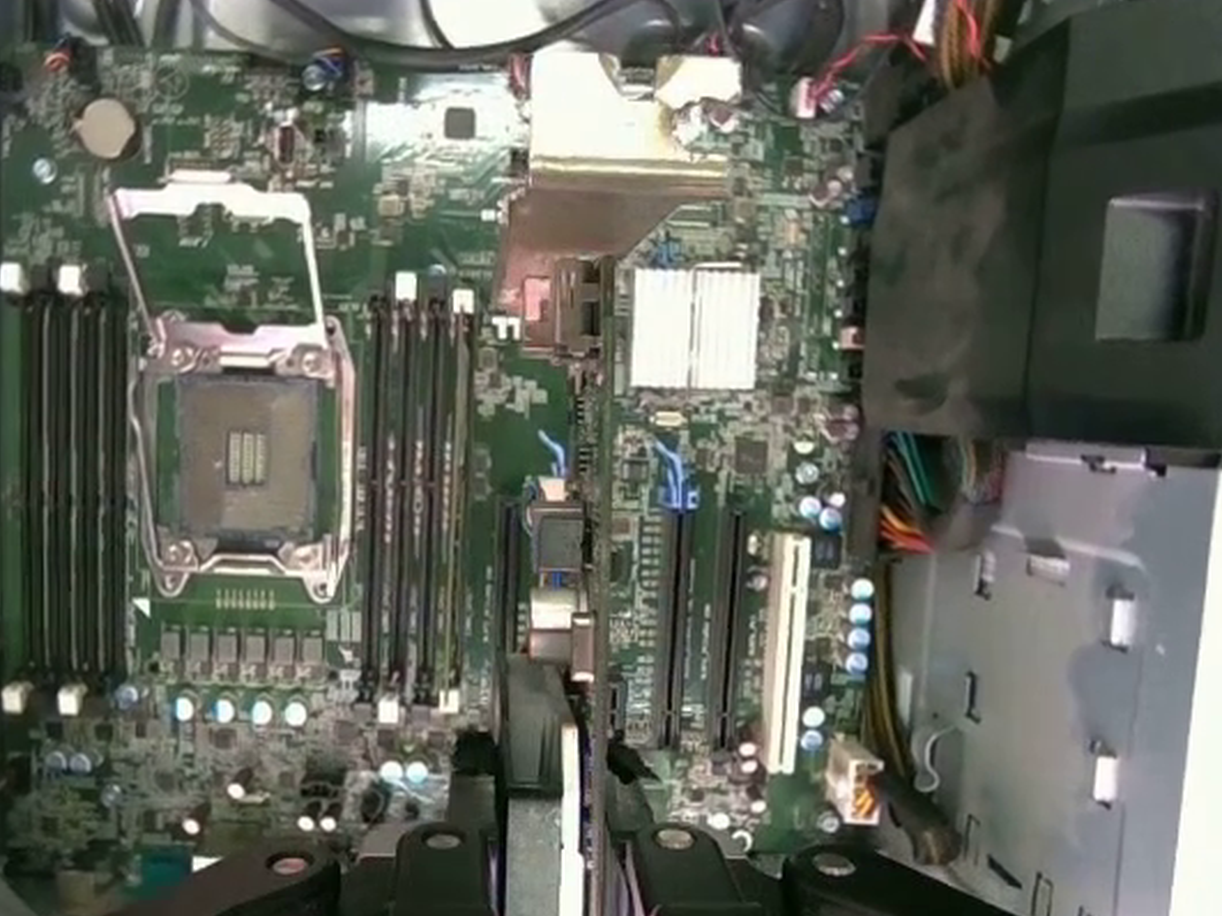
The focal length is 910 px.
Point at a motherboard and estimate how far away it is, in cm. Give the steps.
Pixel: (364, 429)
Edges: (4, 469), (849, 461)
Apparent span = sqrt((849 - 4)^2 + (469 - 461)^2) = 845 px
Actual span ≈ 30.7 cm
Distance = focal length * actual span / apparent span = 910 * 30.7 / 845 = 33.1 cm
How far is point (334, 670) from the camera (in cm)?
33.6
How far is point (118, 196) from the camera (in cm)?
27.2
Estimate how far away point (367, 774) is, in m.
0.340
